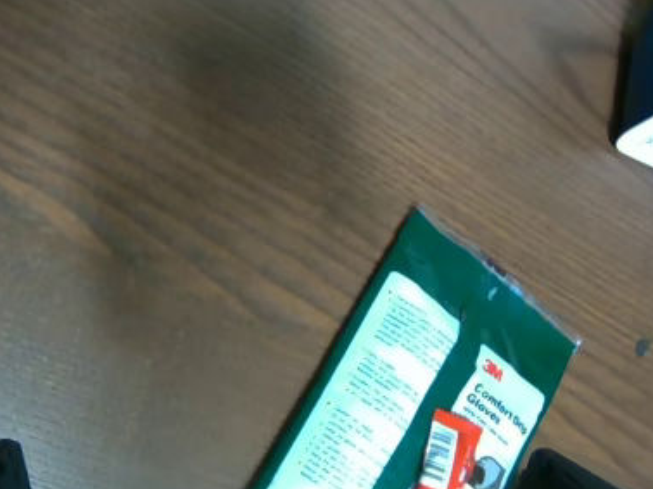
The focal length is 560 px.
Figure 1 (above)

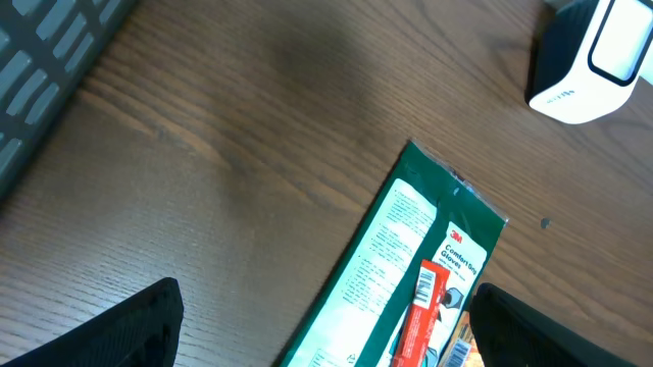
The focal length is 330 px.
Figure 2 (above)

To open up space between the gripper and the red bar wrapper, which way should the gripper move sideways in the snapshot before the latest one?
Left.
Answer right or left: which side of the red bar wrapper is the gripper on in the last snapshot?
Left.
